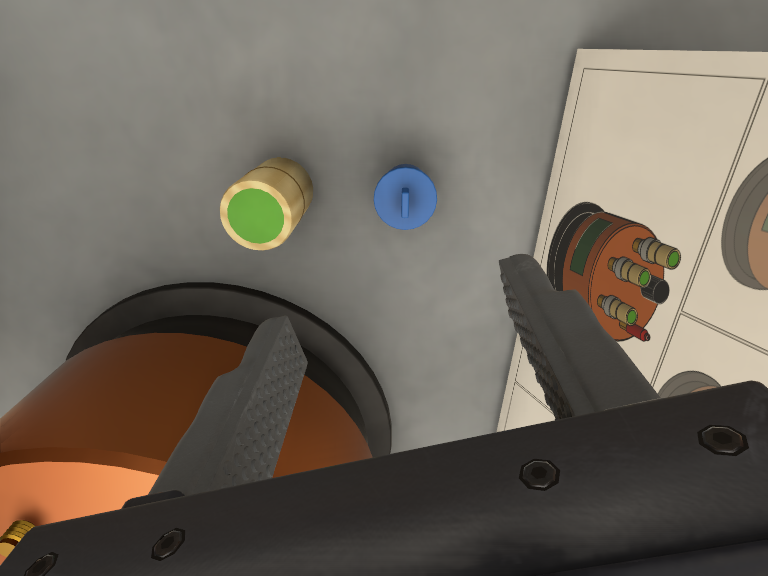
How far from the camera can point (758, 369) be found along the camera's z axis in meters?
0.197

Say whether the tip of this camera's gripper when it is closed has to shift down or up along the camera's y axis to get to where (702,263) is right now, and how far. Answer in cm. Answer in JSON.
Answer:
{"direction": "up", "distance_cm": 1.9}

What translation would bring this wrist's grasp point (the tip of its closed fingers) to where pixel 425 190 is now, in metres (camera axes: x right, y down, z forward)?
(0.018, -0.061, 0.102)

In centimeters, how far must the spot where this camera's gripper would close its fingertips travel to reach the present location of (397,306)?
17.1

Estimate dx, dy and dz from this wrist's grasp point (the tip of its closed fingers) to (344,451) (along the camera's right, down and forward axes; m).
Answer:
(-0.027, 0.086, 0.119)

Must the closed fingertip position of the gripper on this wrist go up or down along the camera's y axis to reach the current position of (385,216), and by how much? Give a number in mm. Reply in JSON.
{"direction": "up", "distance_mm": 48}

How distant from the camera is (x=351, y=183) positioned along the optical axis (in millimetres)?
291

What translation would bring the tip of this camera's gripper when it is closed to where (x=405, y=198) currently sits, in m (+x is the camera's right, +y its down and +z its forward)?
(0.007, -0.055, 0.092)

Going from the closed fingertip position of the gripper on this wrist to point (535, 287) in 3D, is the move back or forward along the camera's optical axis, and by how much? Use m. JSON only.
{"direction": "back", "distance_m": 0.032}

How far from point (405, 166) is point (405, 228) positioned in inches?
1.34

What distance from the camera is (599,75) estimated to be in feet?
0.790

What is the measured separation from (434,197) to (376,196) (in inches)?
1.25

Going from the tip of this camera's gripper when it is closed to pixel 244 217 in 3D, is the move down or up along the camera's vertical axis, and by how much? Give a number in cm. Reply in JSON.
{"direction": "up", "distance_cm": 4.4}

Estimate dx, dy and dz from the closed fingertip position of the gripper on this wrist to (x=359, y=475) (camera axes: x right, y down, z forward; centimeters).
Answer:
(-0.8, 1.8, -9.0)

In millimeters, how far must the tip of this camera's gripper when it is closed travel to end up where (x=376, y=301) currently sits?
170

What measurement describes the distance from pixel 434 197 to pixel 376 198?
3.2cm

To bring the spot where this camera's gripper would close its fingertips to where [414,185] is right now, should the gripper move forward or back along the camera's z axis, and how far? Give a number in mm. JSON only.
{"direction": "forward", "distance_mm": 101}

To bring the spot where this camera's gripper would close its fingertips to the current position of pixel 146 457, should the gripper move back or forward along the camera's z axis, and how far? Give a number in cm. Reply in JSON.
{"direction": "forward", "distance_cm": 4.2}

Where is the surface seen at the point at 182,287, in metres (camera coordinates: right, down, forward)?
(-0.135, 0.000, 0.319)

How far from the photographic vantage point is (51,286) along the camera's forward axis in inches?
13.05
